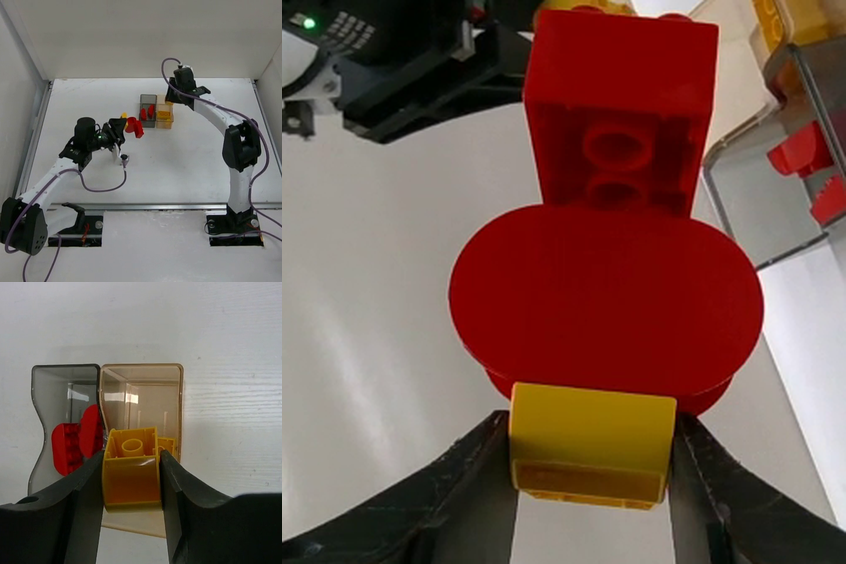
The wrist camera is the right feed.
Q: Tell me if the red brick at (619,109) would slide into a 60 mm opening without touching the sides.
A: Yes
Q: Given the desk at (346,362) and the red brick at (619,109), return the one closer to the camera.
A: The red brick
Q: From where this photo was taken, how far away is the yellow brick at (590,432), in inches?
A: 5.0 in
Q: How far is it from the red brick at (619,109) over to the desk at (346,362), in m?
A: 0.533 m
